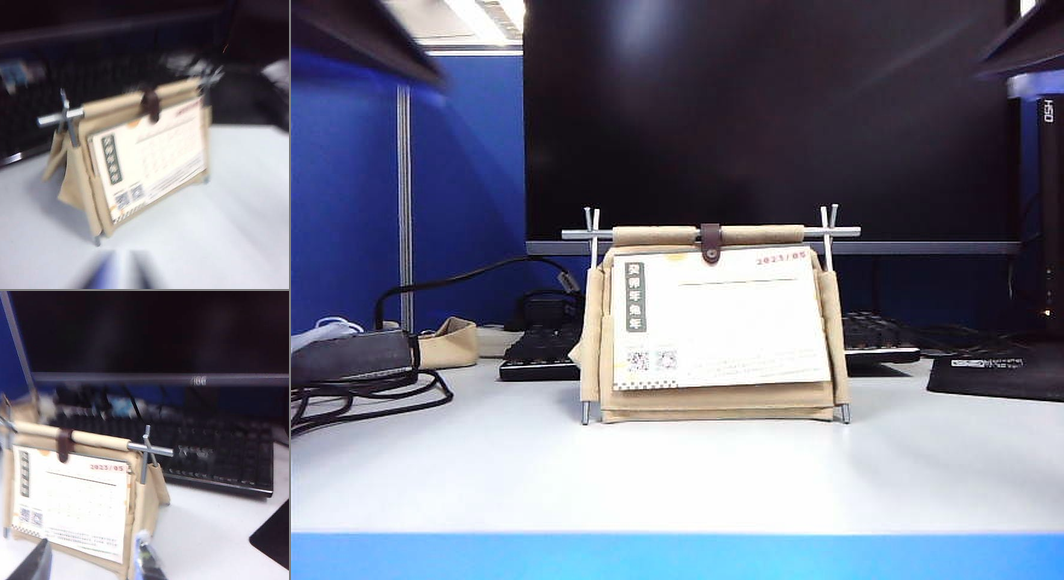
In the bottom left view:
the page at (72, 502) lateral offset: left 5 centimeters
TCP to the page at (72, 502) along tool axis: 17 centimeters
